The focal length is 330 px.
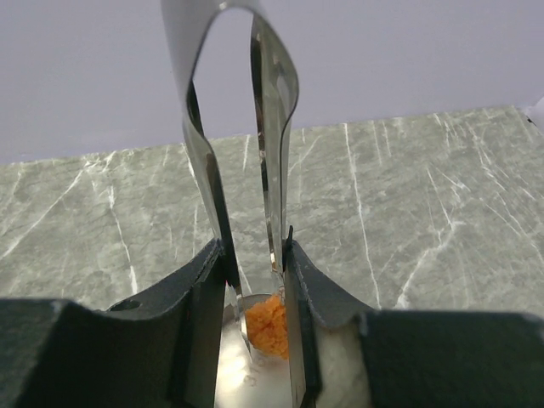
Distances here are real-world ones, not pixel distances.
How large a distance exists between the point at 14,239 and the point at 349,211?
37.7cm

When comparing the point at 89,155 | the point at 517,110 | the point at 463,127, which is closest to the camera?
the point at 89,155

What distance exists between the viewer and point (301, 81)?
1.389 ft

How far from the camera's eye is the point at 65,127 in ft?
1.268

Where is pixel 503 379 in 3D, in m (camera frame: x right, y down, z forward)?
(0.021, 0.016, 0.030)

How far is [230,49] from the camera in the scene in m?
0.365

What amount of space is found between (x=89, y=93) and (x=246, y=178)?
7.91 inches

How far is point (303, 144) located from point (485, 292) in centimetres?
28.9

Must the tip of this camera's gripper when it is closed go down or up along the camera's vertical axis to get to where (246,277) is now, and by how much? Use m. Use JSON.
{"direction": "down", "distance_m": 0.058}

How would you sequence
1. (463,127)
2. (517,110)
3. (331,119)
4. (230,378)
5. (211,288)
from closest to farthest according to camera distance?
(211,288), (230,378), (331,119), (463,127), (517,110)

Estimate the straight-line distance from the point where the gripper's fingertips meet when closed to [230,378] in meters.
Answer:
0.197

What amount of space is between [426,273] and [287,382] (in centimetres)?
20.1

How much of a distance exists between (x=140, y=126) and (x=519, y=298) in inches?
19.39

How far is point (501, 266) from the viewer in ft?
1.298

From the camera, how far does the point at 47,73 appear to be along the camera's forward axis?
0.334m

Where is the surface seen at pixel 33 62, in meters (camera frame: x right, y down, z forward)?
(-0.233, -0.141, 0.323)

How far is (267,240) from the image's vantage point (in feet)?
1.248

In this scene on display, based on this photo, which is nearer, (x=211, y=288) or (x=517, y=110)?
(x=211, y=288)

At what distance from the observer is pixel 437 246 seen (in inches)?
15.78

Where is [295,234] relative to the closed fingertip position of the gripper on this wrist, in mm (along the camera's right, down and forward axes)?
(35, 15, 241)

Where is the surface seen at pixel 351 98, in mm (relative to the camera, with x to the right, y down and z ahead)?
(114, -153, 471)

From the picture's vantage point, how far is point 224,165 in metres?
0.434

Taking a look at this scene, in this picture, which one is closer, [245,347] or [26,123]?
[245,347]

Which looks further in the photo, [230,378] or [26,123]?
[26,123]

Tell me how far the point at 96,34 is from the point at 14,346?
36.5 cm

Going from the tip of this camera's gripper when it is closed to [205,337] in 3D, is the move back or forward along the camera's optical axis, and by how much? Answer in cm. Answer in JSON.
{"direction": "back", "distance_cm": 6.2}

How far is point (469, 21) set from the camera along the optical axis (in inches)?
16.22
